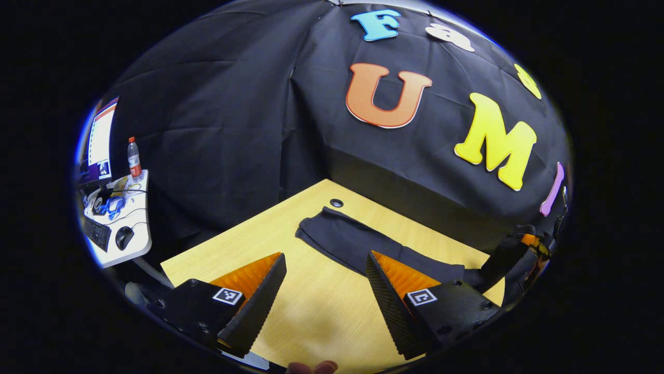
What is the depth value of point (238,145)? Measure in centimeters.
Approximately 62.6 centimeters.

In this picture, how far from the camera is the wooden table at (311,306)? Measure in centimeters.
Approximately 25.2 centimeters.

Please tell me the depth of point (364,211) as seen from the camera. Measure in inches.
Approximately 24.6 inches.

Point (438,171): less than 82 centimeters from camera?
Yes.

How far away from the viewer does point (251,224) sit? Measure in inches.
Approximately 16.5 inches.

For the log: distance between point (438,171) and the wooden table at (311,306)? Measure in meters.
Approximately 0.596 meters.

